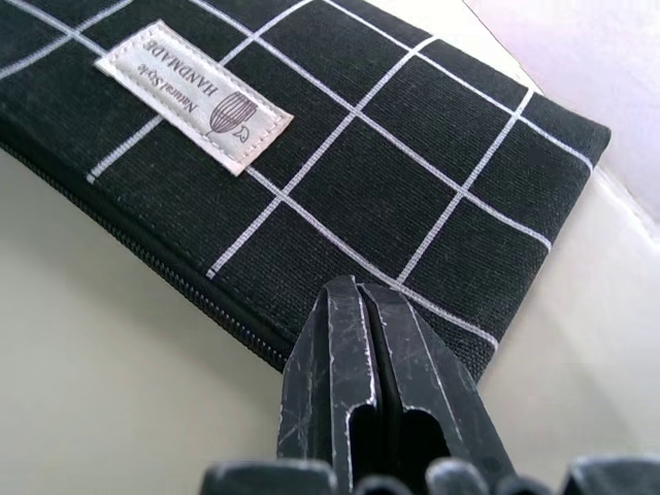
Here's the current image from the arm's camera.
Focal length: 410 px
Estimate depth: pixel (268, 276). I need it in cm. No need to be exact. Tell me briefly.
Pixel (268, 276) is at a depth of 10cm.
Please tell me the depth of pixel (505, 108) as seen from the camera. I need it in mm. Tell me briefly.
Seen from the camera, pixel (505, 108) lies at a depth of 136mm.
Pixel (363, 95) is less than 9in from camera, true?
Yes
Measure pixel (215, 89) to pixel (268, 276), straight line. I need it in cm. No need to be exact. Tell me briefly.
In the real scene, pixel (215, 89) and pixel (268, 276) are separated by 6cm, point to point.
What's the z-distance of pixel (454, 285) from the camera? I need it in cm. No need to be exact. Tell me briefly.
From where the picture was taken, pixel (454, 285) is about 11cm away.
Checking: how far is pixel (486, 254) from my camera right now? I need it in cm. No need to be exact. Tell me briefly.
The camera sees pixel (486, 254) at a depth of 11cm.
